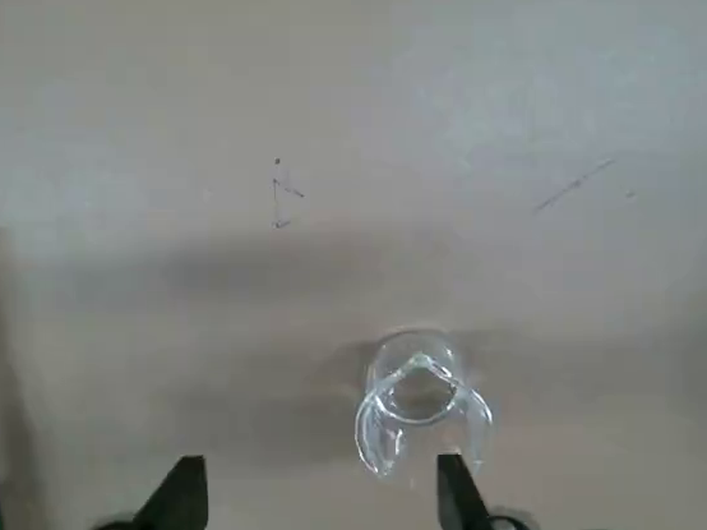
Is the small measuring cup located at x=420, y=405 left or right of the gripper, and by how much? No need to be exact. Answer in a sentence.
The lateral offset of the small measuring cup located at x=420, y=405 from the gripper fingertips is 0.04 metres to the right.

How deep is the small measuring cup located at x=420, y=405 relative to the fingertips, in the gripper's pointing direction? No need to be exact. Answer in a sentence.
Along where the gripper points, the separation between its tips and the small measuring cup located at x=420, y=405 is 0.08 metres.

